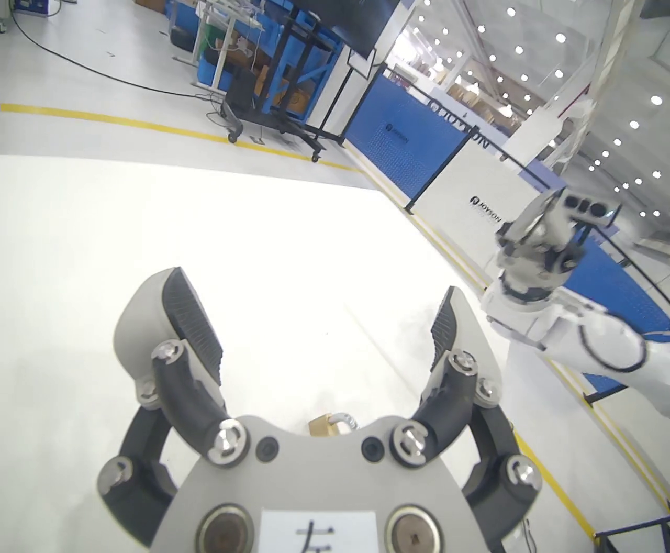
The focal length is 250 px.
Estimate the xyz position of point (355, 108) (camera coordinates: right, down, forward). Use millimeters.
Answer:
(396, -2258, 3289)

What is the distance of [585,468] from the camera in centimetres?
180.7

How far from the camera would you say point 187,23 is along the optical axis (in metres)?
3.41

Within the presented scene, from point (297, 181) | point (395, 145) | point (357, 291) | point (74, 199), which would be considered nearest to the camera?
point (74, 199)

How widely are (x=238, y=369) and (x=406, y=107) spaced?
140.00 inches

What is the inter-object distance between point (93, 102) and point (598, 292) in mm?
4378

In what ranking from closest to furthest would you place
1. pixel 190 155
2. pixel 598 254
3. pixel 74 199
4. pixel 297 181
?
pixel 74 199 → pixel 297 181 → pixel 190 155 → pixel 598 254

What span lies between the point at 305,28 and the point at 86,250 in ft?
8.70

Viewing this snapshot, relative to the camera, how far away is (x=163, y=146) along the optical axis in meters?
1.65

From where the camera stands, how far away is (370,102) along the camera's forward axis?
10.390ft

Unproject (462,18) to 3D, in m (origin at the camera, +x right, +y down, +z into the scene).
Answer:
(2.591, -4.887, 4.296)

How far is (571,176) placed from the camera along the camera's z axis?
480.4 centimetres

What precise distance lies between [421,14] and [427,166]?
14.238 feet

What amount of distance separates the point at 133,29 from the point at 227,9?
1898 mm

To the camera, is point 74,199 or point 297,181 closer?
point 74,199

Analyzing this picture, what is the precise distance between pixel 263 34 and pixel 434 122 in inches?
79.70

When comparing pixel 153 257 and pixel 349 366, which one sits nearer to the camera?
pixel 153 257

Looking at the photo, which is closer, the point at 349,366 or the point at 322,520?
the point at 322,520

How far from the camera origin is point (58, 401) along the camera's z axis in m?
0.15

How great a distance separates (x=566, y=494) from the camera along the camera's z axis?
1.48 m

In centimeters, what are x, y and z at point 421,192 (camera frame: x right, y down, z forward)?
(116.3, -103.1, 303.9)

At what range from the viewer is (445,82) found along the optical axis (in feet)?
17.55

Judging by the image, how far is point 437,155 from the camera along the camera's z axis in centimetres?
282.5
